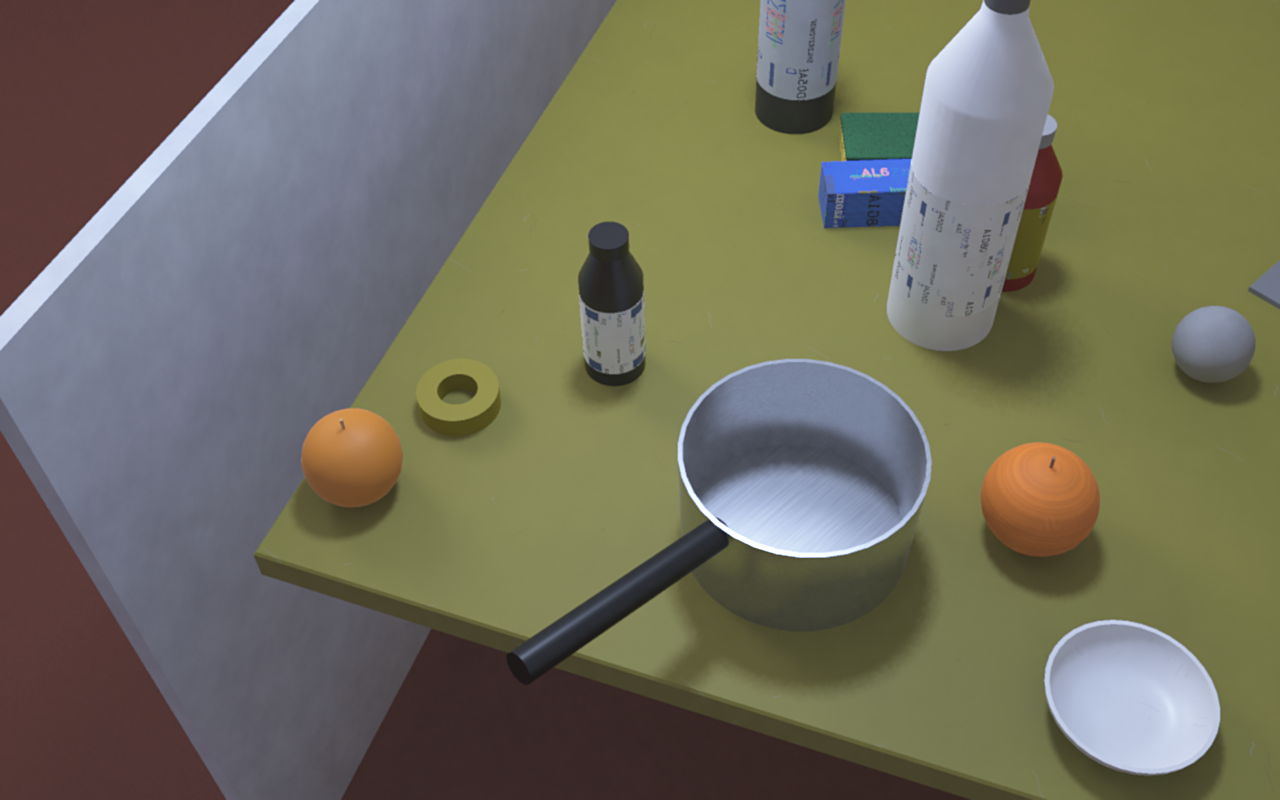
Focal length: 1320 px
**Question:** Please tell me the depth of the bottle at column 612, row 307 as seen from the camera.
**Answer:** The bottle at column 612, row 307 sits about 99.2 cm away.

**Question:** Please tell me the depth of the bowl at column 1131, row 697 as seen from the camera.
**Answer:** The bowl at column 1131, row 697 sits about 86.8 cm away.

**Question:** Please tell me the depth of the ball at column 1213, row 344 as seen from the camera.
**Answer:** The ball at column 1213, row 344 sits about 100.8 cm away.

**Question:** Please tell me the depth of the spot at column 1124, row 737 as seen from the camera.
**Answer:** The spot at column 1124, row 737 sits about 85.0 cm away.

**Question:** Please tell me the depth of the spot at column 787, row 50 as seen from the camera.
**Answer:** The spot at column 787, row 50 sits about 119.5 cm away.

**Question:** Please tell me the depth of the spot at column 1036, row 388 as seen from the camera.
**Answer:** The spot at column 1036, row 388 sits about 104.9 cm away.

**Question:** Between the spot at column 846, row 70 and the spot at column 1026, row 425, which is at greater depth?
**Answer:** The spot at column 846, row 70 is the farther one.

